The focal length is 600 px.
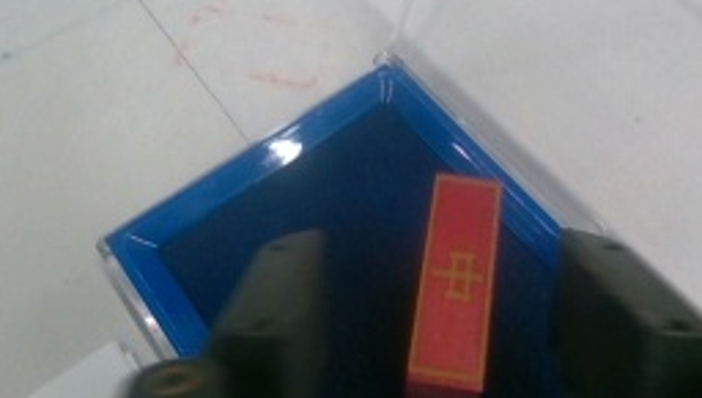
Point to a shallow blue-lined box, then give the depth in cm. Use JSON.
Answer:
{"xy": [259, 168], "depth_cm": 14.3}

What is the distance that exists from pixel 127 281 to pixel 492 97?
0.352 feet

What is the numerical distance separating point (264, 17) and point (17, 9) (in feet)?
0.255

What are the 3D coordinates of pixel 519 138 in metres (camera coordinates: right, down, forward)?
(0.046, -0.016, 0.163)

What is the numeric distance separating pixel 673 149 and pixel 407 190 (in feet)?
0.256

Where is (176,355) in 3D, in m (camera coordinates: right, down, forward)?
(-0.037, 0.034, 0.128)

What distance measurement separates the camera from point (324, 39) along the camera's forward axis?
0.184 m

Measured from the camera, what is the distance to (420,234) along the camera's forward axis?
13.3 cm

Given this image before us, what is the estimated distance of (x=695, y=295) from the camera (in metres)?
0.139

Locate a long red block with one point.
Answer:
(456, 300)

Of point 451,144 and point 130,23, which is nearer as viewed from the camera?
point 451,144

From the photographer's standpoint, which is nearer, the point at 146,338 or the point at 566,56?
the point at 146,338

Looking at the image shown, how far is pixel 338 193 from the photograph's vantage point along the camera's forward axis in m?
0.140

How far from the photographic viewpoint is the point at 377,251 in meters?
0.132

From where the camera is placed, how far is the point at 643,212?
0.150 m

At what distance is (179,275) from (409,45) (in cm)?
9.7

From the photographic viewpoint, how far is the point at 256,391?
6.9 centimetres

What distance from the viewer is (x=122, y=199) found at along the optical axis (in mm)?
161

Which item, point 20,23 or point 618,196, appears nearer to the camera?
point 618,196
